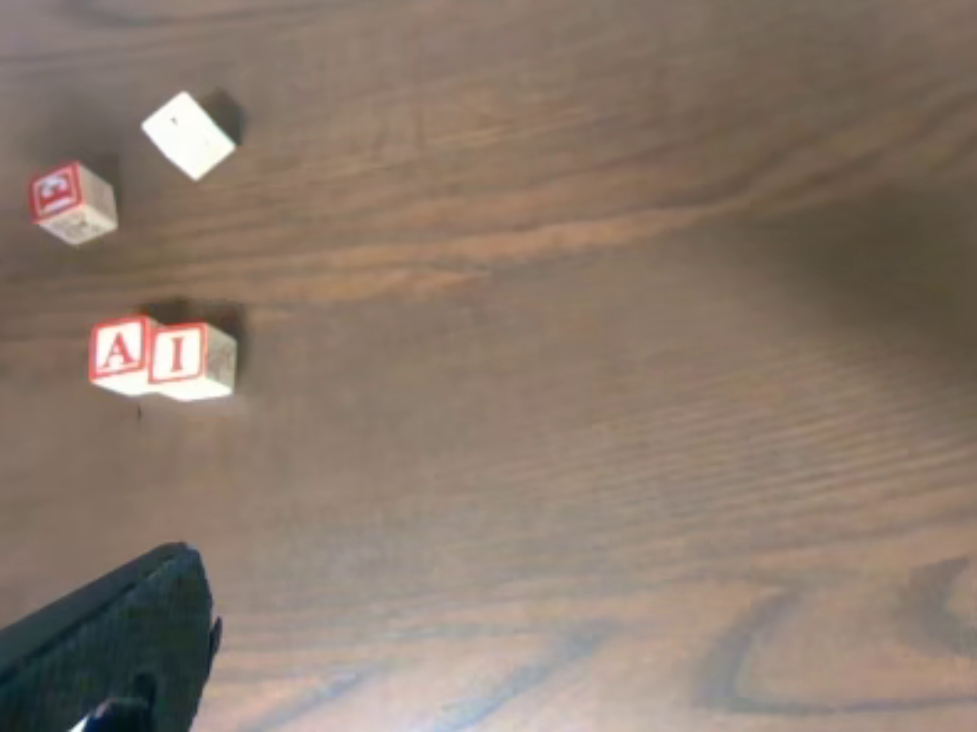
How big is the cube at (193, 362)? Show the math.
Physical span ≈ 3.7 cm
Edges: (193, 324), (193, 398)
Apparent span = 398 - 324 = 74 px
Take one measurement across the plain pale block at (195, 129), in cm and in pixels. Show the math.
Physical span ≈ 3.3 cm
Edges: (166, 157), (211, 115)
Apparent span = sqrt((211 - 166)^2 + (157 - 115)^2) = 62 px
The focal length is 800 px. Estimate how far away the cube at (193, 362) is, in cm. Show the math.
Distance from the camera = focal length * physical span / apparent span = 800 * 3.7 / 74 = 40.0 cm
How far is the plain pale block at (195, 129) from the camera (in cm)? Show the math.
Distance from the camera = focal length * physical span / apparent span = 800 * 3.3 / 62 = 42.6 cm
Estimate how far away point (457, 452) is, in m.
0.391
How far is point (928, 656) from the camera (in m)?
0.339
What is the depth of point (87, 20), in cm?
51.1
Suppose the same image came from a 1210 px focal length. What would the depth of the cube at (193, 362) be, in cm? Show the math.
Distance from the camera = focal length * physical span / apparent span = 1210 * 3.7 / 74 = 60.5 cm
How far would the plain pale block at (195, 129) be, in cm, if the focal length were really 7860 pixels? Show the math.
Distance from the camera = focal length * physical span / apparent span = 7860 * 3.3 / 62 = 418.4 cm
